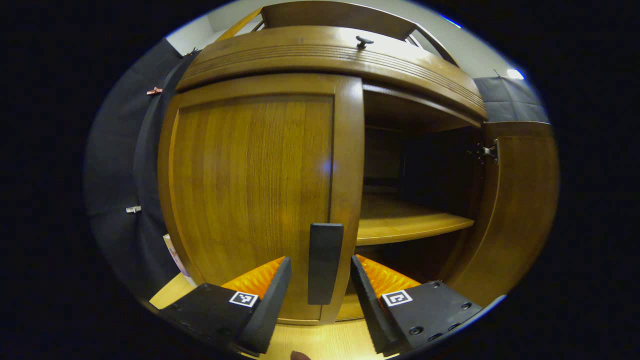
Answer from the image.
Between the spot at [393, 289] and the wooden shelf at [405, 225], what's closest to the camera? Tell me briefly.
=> It's the spot at [393, 289].
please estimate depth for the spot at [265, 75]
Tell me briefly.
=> Its depth is about 5.5 inches.
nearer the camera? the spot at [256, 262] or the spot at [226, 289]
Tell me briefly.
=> The spot at [226, 289].
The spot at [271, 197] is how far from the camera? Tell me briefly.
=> Depth: 6.4 inches.
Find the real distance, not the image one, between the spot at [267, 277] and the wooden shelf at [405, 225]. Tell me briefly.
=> That's roughly 8.7 inches.
